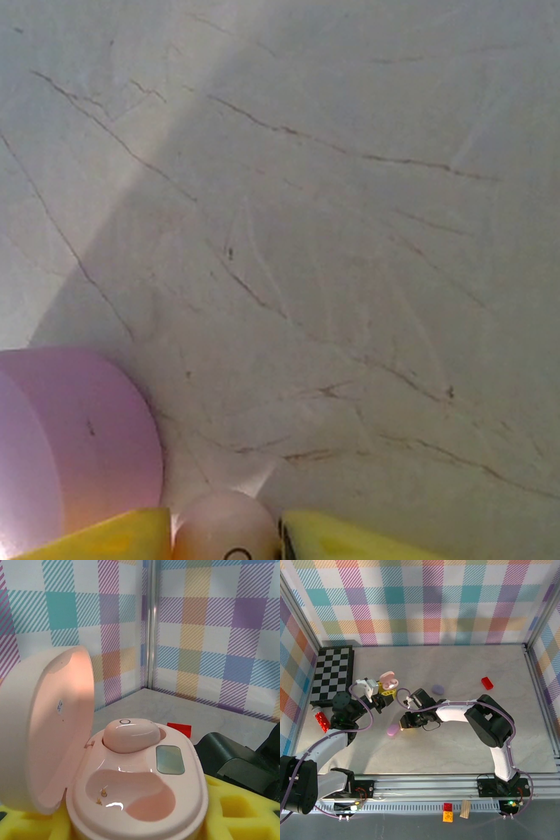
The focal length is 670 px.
Question: What's the distance to the point at (270, 71) from the camera position?
A: 9 cm B: 15 cm
Answer: A

Question: The point at (508, 518) is how far from the camera?
A: 8 cm B: 11 cm C: 6 cm
Answer: A

Question: The lilac case near (21, 452) — depth?
A: 15 cm B: 4 cm C: 9 cm D: 6 cm
Answer: C

Question: how about the point at (97, 430), is it farther than 18 cm from the camera
A: Yes B: No
Answer: B

Question: Of the point at (62, 78) and the point at (484, 438), which lies nearer to the camera?
A: the point at (62, 78) B: the point at (484, 438)
Answer: B

Question: How do the point at (491, 82) and the point at (211, 88) compare, which is closer to the camera?
A: the point at (491, 82) B: the point at (211, 88)
Answer: A

